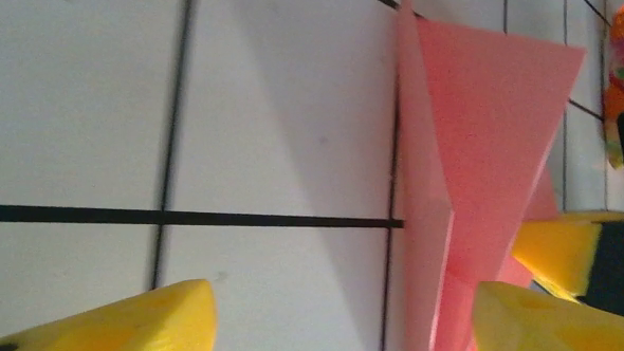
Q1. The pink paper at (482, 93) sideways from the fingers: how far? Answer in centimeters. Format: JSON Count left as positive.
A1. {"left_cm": -6.4}

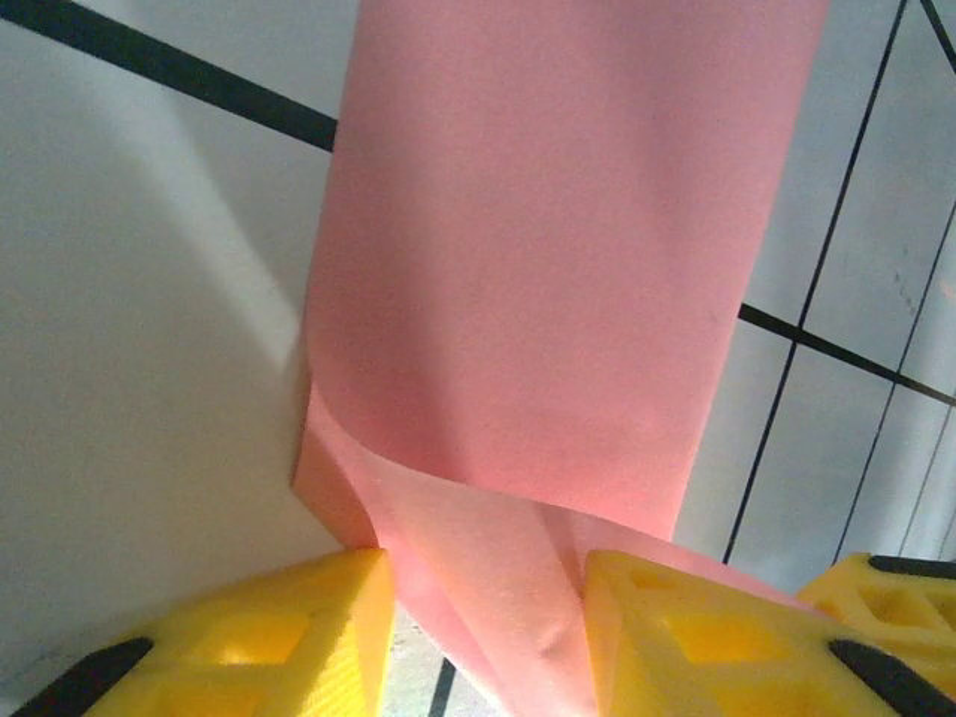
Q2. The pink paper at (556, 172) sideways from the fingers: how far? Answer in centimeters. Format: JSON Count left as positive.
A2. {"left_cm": -1.2}

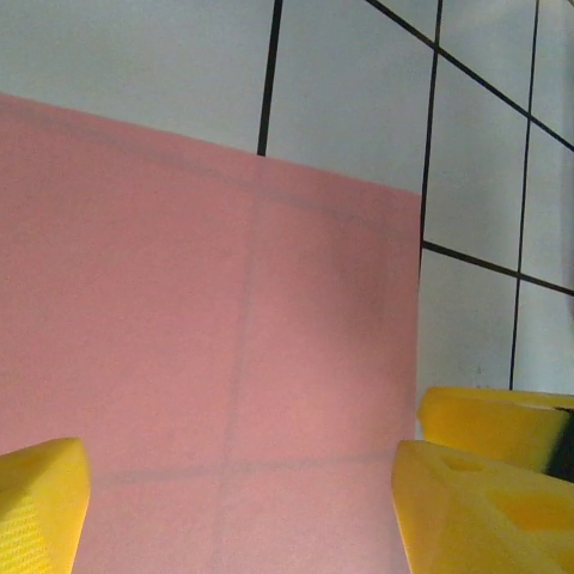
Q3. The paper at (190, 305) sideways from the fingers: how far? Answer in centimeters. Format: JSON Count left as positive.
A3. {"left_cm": 1.6}

